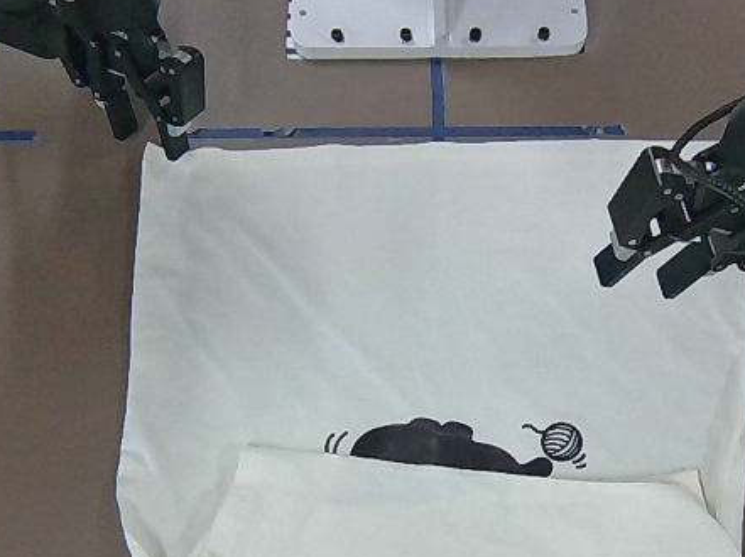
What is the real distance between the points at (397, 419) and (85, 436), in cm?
23.2
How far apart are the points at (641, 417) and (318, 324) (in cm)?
26.1
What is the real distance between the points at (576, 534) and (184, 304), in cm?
35.6
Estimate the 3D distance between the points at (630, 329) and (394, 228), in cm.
21.2
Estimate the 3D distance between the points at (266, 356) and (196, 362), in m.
0.05
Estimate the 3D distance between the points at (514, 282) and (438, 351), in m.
0.09
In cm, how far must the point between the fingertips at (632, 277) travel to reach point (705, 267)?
4.6
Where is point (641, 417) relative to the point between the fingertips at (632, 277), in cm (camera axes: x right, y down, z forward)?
2.1, 8.7, 15.3
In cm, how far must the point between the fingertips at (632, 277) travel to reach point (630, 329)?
19.0
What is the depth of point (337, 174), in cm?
96.9
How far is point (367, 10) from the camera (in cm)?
102.6
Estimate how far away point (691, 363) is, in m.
0.92
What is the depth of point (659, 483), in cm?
85.7
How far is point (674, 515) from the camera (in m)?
0.84
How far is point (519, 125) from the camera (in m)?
1.01
